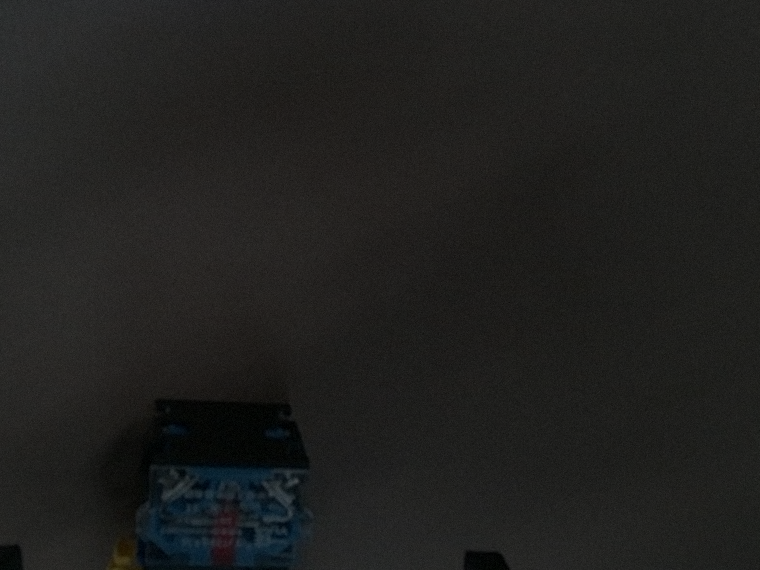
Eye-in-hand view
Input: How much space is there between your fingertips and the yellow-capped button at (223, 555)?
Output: 1.6cm
